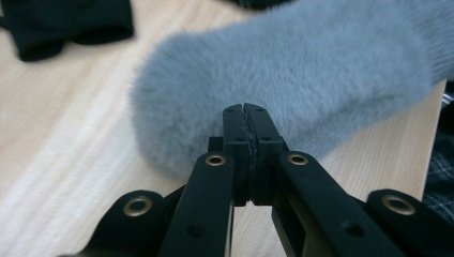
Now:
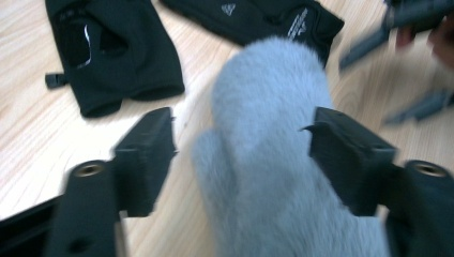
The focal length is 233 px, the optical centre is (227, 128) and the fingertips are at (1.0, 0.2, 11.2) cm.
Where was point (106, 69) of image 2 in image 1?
[43, 5]
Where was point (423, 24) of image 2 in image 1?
out of view
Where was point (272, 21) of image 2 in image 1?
out of view
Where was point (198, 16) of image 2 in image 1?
out of view
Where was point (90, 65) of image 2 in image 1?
[30, 6]
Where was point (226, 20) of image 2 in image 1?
out of view
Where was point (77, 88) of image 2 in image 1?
[12, 29]
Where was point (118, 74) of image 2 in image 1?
[56, 13]
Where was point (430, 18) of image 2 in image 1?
out of view
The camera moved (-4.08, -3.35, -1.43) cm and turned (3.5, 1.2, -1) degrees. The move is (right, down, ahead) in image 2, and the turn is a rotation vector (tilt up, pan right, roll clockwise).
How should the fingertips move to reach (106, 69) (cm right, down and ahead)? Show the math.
In image 1: (43, 5)
Lens distortion: small
With the camera's turn undone = (43, 5) rotated by (-3.5, -1.2, 1) degrees = (43, 18)
Parallax in x = 43 - 106 = -63 px
Pixels from centre = 43 - 227 = -184 px
Depth = (focal length * move right - pixels from centre * move ahead) / parallax = (233 * (-4.08) - (-184) * (-1.43)) / (-63) = (-950.64 - 263.12) / (-63) = -1213.76 / (-63) = 19.3 cm
Right of the camera = (x - centre x) * depth / focal length = (106 - 227) * 19.3 / 233 = -10.0 cm
Down from the camera = (y - centre y) * depth / focal length = (69 - 128) * 19.3 / 233 = -4.9 cm
From the fingertips = (right, down, depth) - fingertips = (-10.0, -4.9, 19.3) - (1.0, 0.2, 11.2) = (-11.0, -5.1, 8.1) cm
Is that point where the fingertips would close? no
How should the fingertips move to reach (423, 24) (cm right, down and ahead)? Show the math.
In image 1: out of view, so can't triangulate
Depth: about 17.5 cm
Right of the camera: about 14.9 cm
Down from the camera: about -7.9 cm
From the fingertips = (right, down, depth) - fingertips = (14.9, -7.9, 17.5) - (1.0, 0.2, 11.2) = (13.9, -8.1, 6.3) cm
Is that point where the fingertips would close? no
